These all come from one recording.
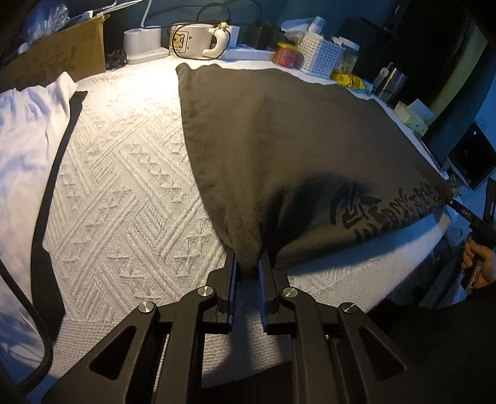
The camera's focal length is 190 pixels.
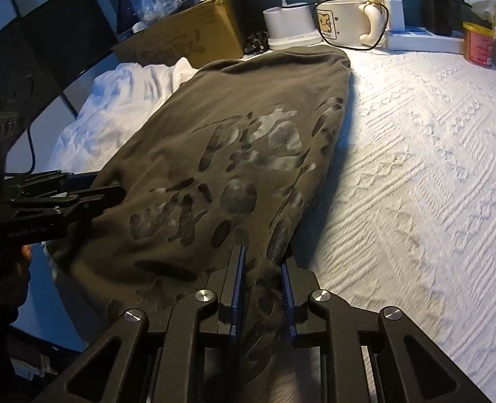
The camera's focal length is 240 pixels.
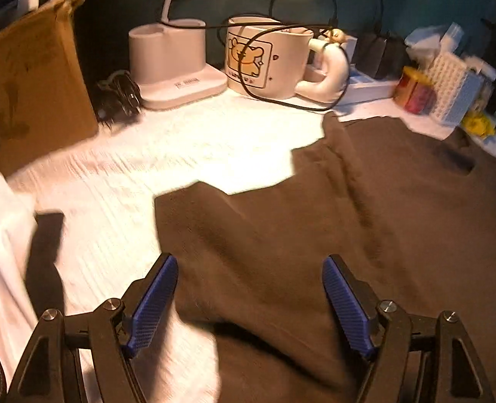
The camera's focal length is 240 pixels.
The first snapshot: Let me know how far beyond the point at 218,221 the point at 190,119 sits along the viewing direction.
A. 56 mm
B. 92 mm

A

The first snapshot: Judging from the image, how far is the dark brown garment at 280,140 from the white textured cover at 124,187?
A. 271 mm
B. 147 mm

B

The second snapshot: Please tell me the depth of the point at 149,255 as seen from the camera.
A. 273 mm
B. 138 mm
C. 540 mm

B

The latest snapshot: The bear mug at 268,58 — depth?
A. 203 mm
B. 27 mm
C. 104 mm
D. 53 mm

A

